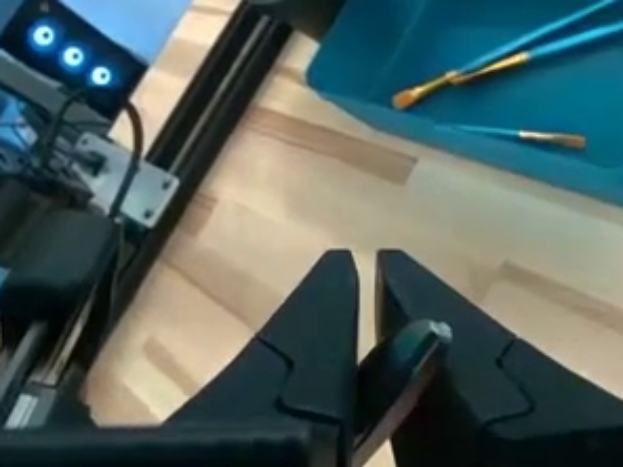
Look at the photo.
Looking through the camera, the blue tray located at column 569, row 30 is about 45.3 cm away.
Looking at the spot at column 489, row 221 and the spot at column 264, row 398, the camera sits closer to the spot at column 264, row 398.
The camera's distance to the spot at column 508, row 253 is greater than its distance to the spot at column 314, row 377 by 35.7 cm.
The spot at column 217, row 327 is at a depth of 54.3 cm.
In camera coordinates, the spot at column 491, row 390 has a depth of 6.5 cm.
Along the camera's viewing axis, the spot at column 493, row 402 is 6.3 cm out.
The distance from the spot at column 314, row 377 to the blue tray located at column 569, row 30 is 45.0 cm.
